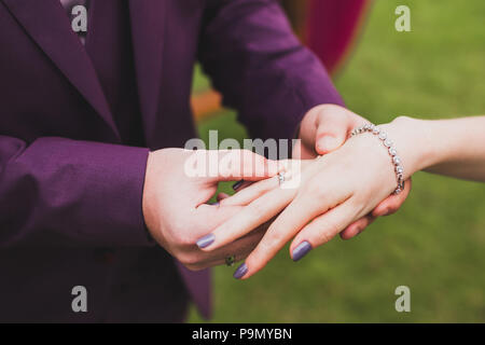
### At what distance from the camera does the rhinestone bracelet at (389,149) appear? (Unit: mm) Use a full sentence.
The rhinestone bracelet at (389,149) appears at a camera distance of 522 mm.

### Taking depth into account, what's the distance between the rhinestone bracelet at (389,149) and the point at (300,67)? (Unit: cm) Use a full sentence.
Measured point to point, the rhinestone bracelet at (389,149) and the point at (300,67) are 10.9 cm apart.

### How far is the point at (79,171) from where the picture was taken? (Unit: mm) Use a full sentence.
Relative to the camera, the point at (79,171) sits at a depth of 467 mm.

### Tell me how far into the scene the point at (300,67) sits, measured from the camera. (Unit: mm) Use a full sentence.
Along the camera's viewing axis, the point at (300,67) is 578 mm out.

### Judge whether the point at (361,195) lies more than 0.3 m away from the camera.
Yes.

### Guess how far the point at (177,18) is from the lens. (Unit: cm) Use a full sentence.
Along the camera's viewing axis, the point at (177,18) is 53.5 cm out.

